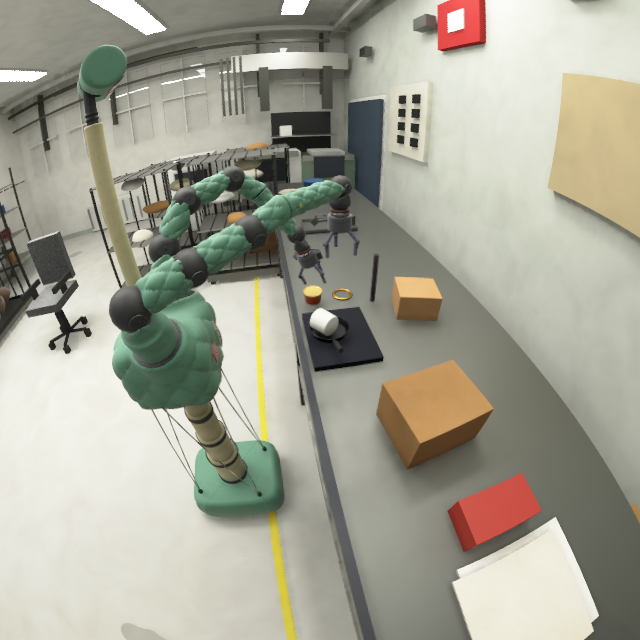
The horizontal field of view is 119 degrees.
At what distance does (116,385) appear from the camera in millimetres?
2292

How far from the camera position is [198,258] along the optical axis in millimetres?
701

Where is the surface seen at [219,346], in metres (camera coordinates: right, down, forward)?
(-0.363, 0.096, 1.066)

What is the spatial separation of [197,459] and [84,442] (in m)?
1.145

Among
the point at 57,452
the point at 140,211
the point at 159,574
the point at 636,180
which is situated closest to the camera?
the point at 636,180

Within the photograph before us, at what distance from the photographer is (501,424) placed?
3.282 ft

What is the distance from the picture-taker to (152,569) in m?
1.167

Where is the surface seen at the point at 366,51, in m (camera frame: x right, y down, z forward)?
(0.729, -4.207, 3.482)

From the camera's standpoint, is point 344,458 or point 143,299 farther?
point 344,458

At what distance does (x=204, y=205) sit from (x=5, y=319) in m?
3.689

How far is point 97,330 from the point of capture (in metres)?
2.913

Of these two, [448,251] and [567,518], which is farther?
[448,251]

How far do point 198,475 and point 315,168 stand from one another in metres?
5.011

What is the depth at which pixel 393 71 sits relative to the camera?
3151 mm

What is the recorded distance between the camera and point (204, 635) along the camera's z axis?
90.1 centimetres

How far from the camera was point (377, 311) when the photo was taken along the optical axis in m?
1.594

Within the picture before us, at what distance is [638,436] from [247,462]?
2.321 metres

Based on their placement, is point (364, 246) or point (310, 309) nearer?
point (310, 309)

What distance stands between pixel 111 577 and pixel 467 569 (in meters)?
1.904

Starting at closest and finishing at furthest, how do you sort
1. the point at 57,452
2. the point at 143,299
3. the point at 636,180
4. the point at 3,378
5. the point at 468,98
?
the point at 143,299 → the point at 636,180 → the point at 57,452 → the point at 468,98 → the point at 3,378

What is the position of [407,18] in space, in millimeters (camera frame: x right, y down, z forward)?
(1075, -3705, 2361)

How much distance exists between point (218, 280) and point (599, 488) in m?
3.847

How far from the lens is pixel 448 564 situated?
2.055 ft
